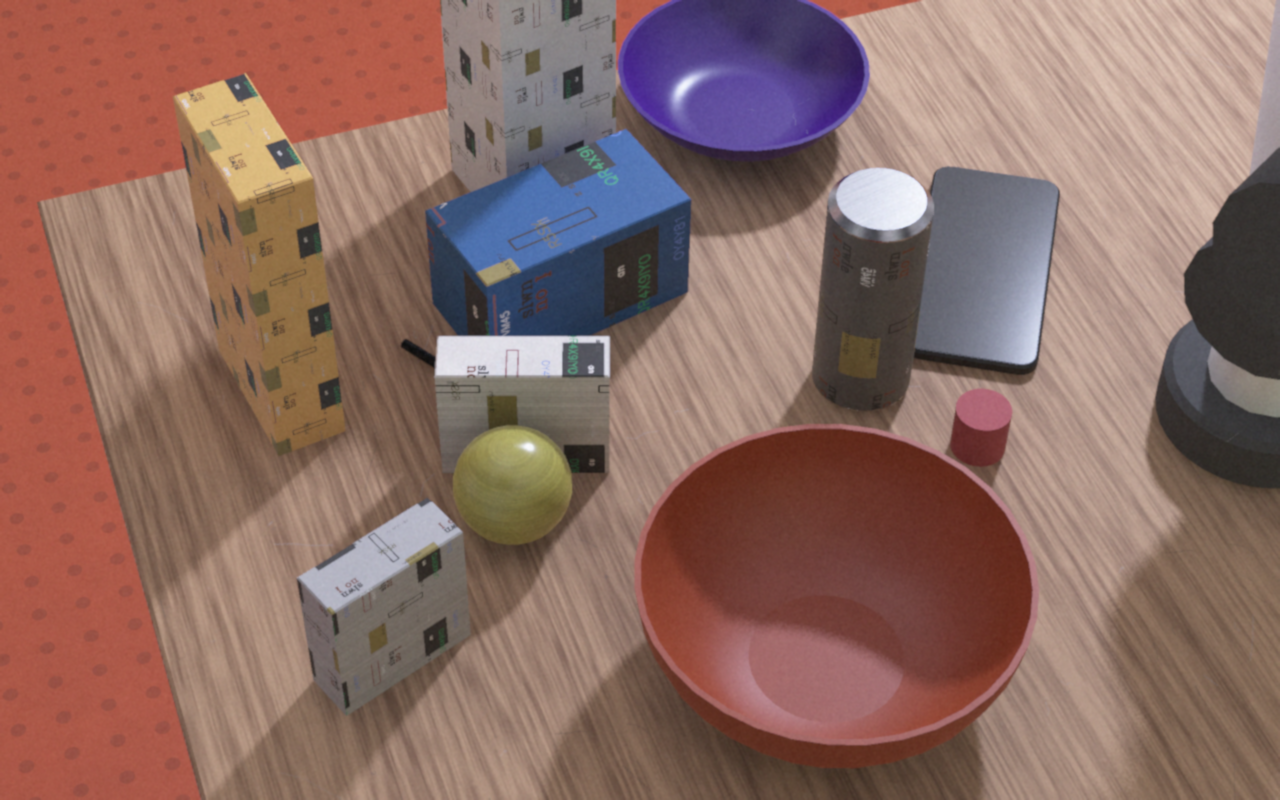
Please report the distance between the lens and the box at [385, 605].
It's about 3.5 ft away.
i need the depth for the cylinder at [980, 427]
Looks like 3.9 ft.
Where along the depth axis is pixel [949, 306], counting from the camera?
I'd say 4.2 ft.
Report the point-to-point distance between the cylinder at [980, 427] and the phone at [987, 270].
My estimate is 0.5 ft.
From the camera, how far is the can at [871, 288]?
3.8 ft from the camera.
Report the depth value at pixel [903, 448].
It's roughly 3.7 ft from the lens.
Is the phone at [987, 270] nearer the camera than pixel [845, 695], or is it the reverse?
Closer: pixel [845, 695]
